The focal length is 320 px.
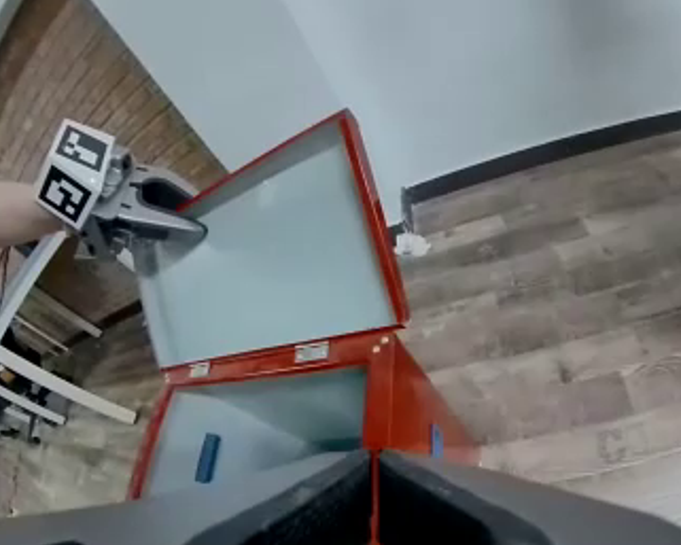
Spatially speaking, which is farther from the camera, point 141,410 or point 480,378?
point 141,410

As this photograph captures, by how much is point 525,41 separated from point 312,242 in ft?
3.136

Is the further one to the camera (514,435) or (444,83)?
(444,83)

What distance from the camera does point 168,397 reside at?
1.267ft

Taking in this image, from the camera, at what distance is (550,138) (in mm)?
942

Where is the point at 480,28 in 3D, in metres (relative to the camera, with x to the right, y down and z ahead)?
(0.377, -0.703, 0.743)

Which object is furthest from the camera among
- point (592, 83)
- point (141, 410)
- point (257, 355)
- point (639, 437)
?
point (141, 410)

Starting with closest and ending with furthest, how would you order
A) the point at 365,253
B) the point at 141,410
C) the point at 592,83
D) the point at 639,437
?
the point at 365,253
the point at 639,437
the point at 592,83
the point at 141,410

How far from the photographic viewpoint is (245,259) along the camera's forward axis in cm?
35.2

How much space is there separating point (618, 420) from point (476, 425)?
0.306 metres

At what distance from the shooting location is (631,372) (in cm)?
50.5

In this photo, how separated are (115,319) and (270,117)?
1.965 metres

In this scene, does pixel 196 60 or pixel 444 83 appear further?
pixel 444 83

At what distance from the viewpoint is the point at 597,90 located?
2.567 ft

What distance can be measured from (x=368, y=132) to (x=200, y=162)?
2.175 ft

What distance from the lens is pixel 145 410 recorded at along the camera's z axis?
1.295m

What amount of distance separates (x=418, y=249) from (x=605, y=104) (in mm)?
828

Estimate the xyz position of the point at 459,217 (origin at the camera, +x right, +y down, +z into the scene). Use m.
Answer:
(0.407, -0.195, 1.055)

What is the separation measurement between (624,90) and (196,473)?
148.9 centimetres

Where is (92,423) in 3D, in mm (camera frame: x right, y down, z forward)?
(-1430, 821, 1494)

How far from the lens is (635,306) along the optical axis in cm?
57.5

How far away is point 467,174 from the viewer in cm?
109.3

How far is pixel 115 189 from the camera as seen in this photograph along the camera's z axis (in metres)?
0.322
